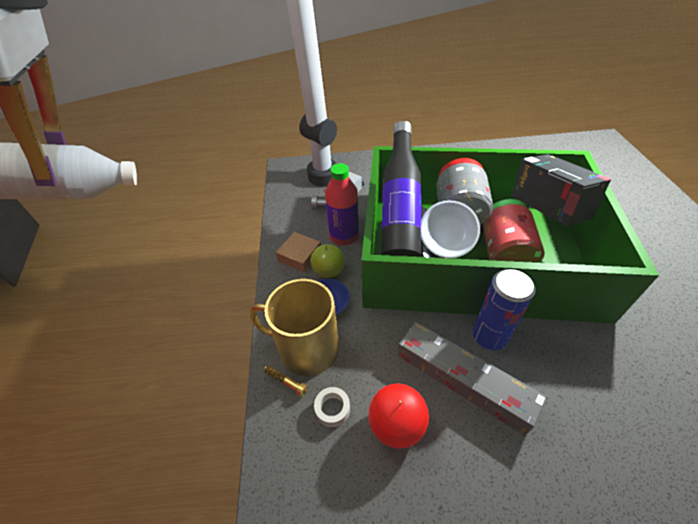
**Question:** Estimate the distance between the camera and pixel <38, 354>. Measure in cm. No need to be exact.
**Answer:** 130 centimetres

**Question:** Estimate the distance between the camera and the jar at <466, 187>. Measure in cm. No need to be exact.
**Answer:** 62 centimetres

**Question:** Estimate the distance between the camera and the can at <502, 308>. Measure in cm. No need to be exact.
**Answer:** 49 centimetres

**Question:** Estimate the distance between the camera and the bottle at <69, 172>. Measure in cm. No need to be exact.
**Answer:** 44 centimetres

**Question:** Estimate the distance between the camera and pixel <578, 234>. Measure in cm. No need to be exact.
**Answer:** 70 centimetres

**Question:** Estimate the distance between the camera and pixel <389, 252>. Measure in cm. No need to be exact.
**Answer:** 56 centimetres

